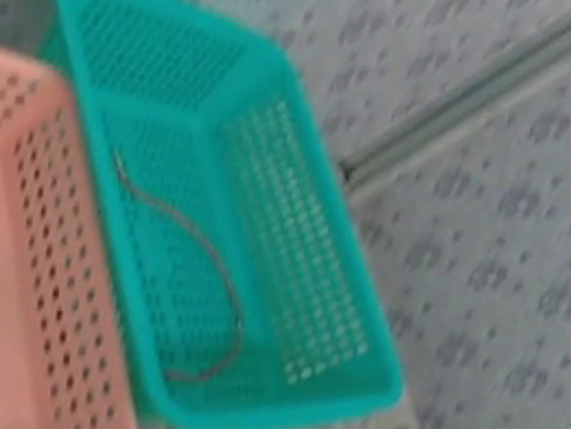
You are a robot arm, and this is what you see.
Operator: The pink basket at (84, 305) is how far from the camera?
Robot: 54.5 cm
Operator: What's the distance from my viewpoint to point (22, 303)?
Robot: 58.2 cm
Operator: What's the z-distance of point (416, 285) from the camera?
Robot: 98.2 cm
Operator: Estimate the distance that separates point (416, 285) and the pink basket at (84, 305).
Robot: 51.8 cm
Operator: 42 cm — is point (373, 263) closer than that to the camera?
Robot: nope
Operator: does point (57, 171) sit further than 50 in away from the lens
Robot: nope
